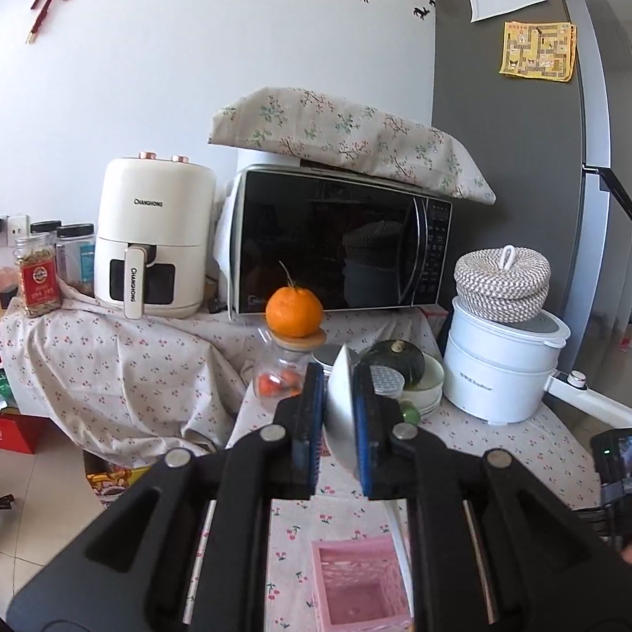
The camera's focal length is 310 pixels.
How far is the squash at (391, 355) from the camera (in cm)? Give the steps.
Physical span ≈ 9.2 cm
Edges: (373, 345), (423, 373)
Apparent span = √((423 − 373)² + (373 − 345)²) = 57 px
Depth = focal length × physical span ÷ apparent span = 310 × 9.2 ÷ 57 = 50.0 cm
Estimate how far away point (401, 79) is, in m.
0.815
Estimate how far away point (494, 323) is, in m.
0.429
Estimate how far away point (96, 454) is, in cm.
40.2
